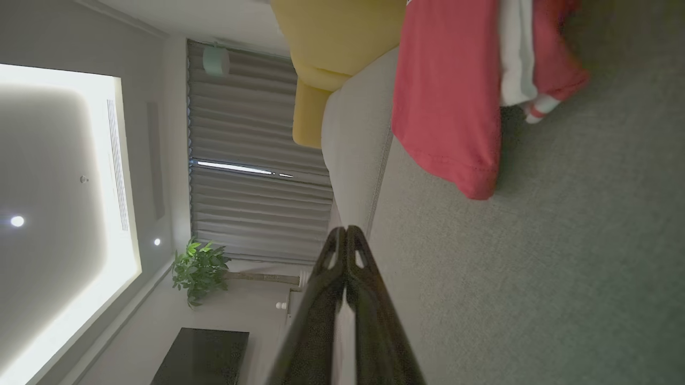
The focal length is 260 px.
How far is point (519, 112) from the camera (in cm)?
15.4
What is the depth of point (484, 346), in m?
0.16
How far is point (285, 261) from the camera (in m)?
4.30
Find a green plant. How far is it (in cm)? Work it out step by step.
Position in the image: (198, 270)
Edge pixels: (173, 285), (223, 255)
Size in pixels = √((223 − 173)² + (285 − 255)²) = 58 px
Real size ≈ 70.4 cm
Depth = focal length × real size / size in pixels = 260 × 70.4 / 58 = 315.6 cm
